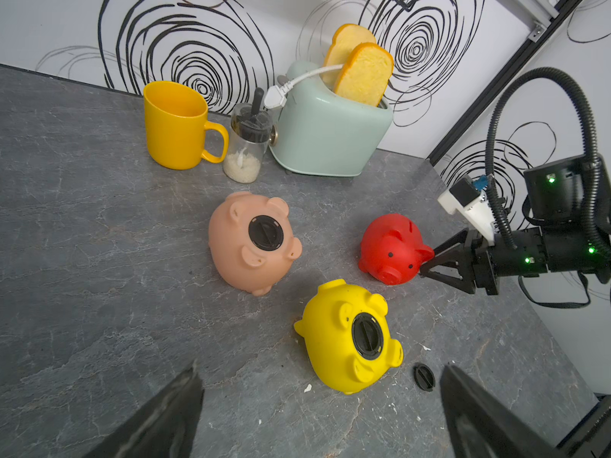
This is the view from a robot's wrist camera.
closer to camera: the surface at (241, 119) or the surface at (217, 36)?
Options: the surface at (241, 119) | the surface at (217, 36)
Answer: the surface at (241, 119)
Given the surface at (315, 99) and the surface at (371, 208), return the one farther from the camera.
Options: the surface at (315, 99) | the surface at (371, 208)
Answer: the surface at (371, 208)
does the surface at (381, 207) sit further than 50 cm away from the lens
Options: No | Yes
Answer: Yes
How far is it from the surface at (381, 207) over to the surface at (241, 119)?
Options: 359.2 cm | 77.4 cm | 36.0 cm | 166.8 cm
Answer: 36.0 cm
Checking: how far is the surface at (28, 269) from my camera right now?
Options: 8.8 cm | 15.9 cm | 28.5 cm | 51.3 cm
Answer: 28.5 cm
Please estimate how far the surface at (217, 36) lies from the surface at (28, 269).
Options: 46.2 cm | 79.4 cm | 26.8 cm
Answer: 46.2 cm
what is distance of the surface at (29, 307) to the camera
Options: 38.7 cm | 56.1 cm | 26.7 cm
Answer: 26.7 cm
